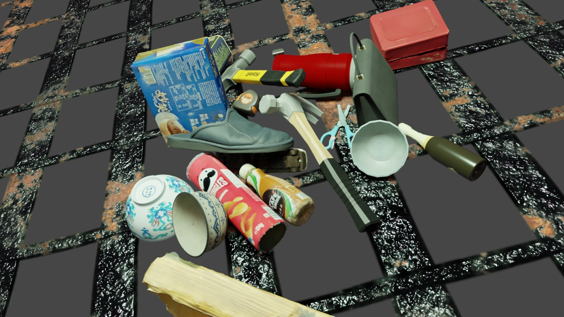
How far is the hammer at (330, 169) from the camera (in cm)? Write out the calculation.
Edges: (267, 94), (377, 226)
Real size parallel to the image plane ≈ 32.7 cm
Size in the image = √((377 - 267)² + (226 - 94)²) = 172 px
Focal length ≈ 400 px
Distance = focal length × real size / size in the image = 400 × 32.7 / 172 = 76.0 cm
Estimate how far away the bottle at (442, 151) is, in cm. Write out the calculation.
Edges: (398, 123), (482, 172)
Real size parallel to the image plane ≈ 18.3 cm
Size in the image = √((482 - 398)² + (172 - 123)²) = 97 px
Distance = focal length × real size / size in the image = 400 × 18.3 / 97 = 75.5 cm
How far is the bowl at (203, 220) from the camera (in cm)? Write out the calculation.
Edges: (199, 190), (199, 256)
Real size parallel to the image plane ≈ 11.7 cm
Size in the image = 256 - 190 = 66 px
Distance = focal length × real size / size in the image = 400 × 11.7 / 66 = 70.9 cm
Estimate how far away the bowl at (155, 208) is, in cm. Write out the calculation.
Edges: (131, 191), (194, 191)
Real size parallel to the image plane ≈ 12.3 cm
Size in the image = 194 - 131 = 63 px
Distance = focal length × real size / size in the image = 400 × 12.3 / 63 = 78.1 cm
